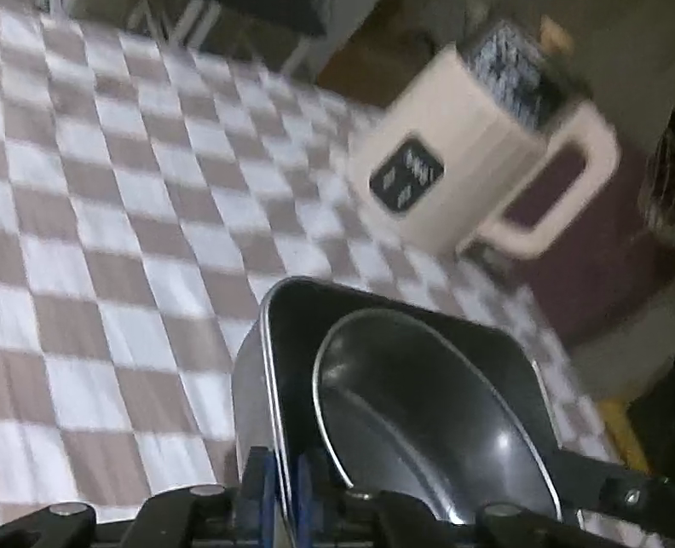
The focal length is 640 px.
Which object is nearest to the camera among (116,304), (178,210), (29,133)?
(116,304)

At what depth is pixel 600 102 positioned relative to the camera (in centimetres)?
235.4

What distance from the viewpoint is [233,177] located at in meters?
0.481

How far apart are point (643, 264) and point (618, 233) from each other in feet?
0.575

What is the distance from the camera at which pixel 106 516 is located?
257 millimetres

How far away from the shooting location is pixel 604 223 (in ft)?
6.470

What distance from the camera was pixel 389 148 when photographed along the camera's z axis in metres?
0.557

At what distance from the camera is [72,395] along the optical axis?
286mm

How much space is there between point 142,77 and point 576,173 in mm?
390

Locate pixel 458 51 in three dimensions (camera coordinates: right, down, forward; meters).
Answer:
(0.107, -0.193, 0.525)

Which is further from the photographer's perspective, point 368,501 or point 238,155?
point 238,155

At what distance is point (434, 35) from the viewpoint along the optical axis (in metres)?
2.940

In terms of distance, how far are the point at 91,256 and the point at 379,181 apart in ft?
0.944

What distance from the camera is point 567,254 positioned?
211.6 centimetres

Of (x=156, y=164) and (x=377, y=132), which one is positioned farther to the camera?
(x=377, y=132)

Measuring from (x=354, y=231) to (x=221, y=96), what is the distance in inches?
6.67

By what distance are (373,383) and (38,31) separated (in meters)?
0.415

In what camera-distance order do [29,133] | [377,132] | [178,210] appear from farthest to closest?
[377,132], [178,210], [29,133]

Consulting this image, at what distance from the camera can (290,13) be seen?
1818 mm

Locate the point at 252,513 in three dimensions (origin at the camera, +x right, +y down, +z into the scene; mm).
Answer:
(-15, 42, 106)

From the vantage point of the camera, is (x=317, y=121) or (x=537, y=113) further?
(x=317, y=121)

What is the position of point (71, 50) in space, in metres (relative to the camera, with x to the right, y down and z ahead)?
(-0.210, -0.183, 0.458)

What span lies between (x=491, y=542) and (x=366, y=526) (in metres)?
0.024
